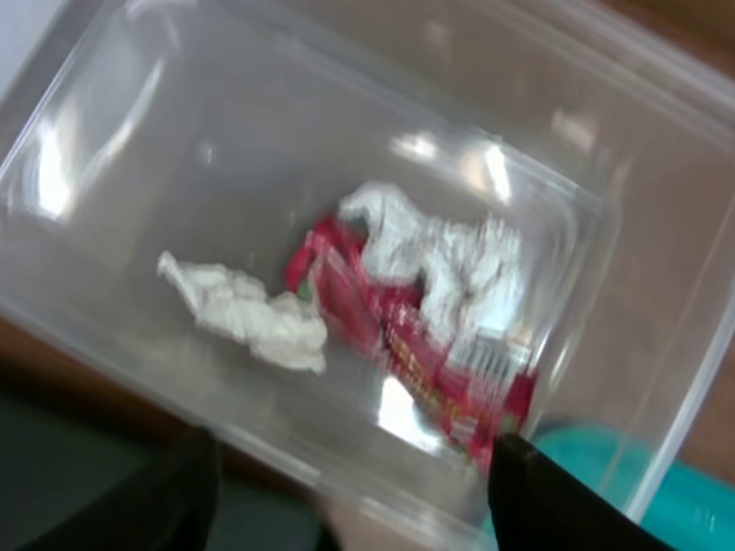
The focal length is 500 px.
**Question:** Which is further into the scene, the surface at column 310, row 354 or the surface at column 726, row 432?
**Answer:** The surface at column 726, row 432.

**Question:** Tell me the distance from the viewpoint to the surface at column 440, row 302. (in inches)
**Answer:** 9.3 inches.

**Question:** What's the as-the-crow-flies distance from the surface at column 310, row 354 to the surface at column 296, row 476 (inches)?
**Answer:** 2.7 inches.

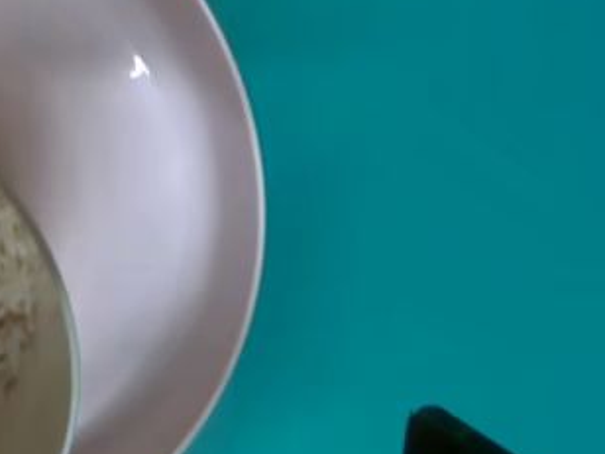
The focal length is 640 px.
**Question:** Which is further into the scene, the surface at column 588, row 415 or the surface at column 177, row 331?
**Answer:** The surface at column 588, row 415.

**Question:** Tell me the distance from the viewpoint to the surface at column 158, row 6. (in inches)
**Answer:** 5.3 inches.

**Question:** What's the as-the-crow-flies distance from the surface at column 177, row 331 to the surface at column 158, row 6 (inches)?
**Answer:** 3.1 inches.

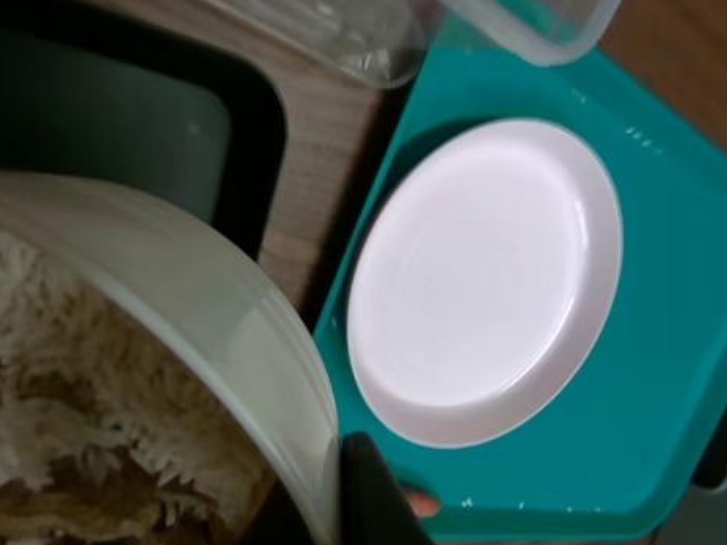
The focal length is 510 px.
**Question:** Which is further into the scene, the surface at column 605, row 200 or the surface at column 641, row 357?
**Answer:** The surface at column 641, row 357.

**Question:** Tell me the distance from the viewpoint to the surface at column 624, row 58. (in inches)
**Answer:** 12.1 inches.

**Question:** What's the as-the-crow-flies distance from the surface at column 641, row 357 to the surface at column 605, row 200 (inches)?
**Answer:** 6.5 inches.

